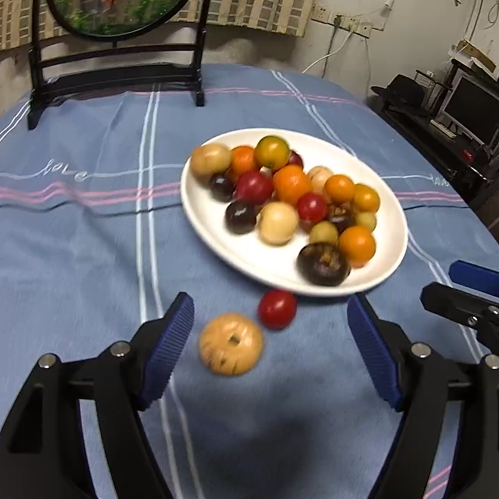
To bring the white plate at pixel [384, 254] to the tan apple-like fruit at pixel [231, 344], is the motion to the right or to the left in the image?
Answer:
Left
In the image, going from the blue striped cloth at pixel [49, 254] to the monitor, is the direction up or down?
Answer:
Up
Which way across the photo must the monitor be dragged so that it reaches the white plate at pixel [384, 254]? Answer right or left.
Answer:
Left
